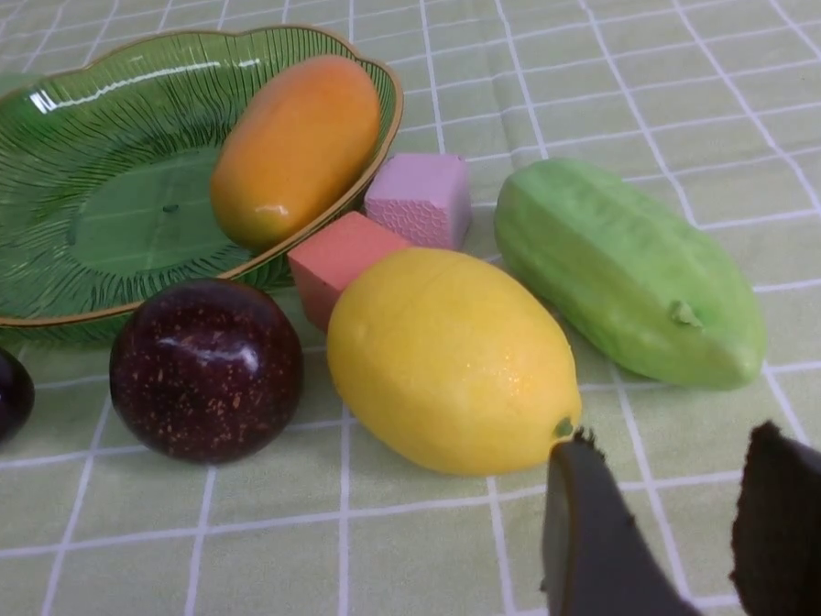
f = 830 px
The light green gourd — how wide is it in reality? 5.4 centimeters
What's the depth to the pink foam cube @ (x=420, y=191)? 35.0 centimeters
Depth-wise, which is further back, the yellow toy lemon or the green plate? the green plate
